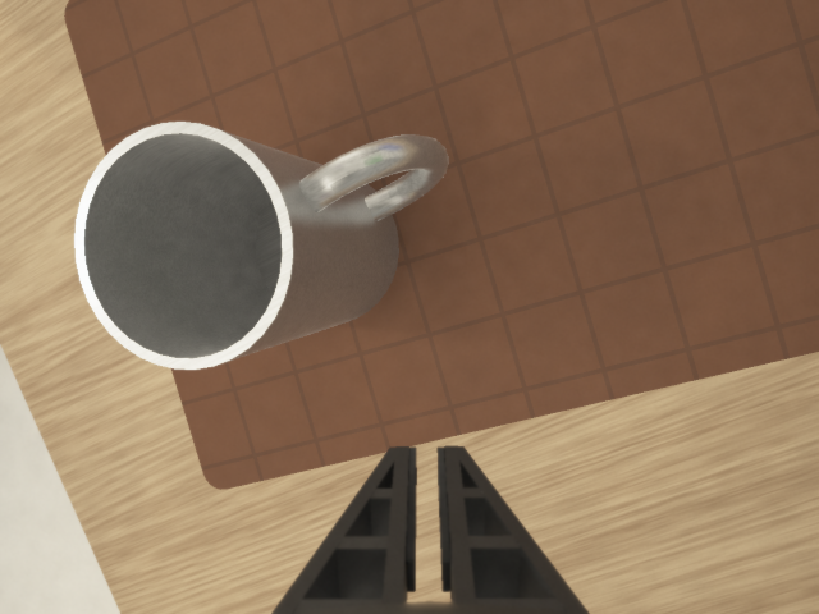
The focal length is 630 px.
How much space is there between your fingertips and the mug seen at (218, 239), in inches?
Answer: 6.0in
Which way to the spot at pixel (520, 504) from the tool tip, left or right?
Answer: right
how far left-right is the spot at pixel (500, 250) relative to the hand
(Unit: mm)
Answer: right: 30mm
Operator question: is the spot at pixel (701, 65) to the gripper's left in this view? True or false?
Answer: false
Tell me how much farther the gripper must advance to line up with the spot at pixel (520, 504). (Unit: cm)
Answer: 11.1cm
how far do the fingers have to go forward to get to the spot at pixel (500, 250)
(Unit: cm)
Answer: 13.8cm
